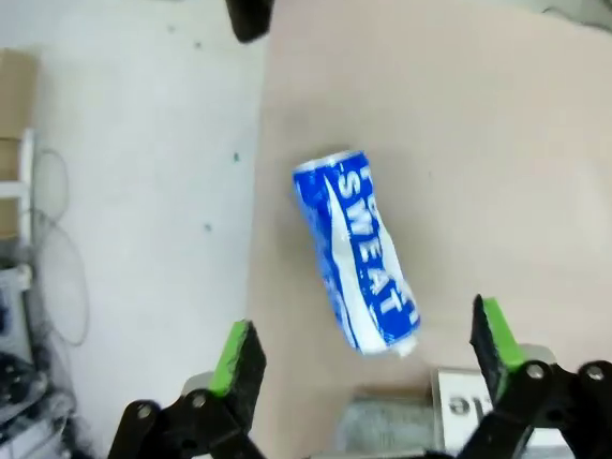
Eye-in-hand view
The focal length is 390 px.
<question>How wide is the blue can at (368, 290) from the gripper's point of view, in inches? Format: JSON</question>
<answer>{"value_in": 2.0}</answer>
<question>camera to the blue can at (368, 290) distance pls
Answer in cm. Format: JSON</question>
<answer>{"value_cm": 24.0}</answer>
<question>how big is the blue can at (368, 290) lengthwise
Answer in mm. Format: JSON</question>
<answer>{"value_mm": 129}</answer>
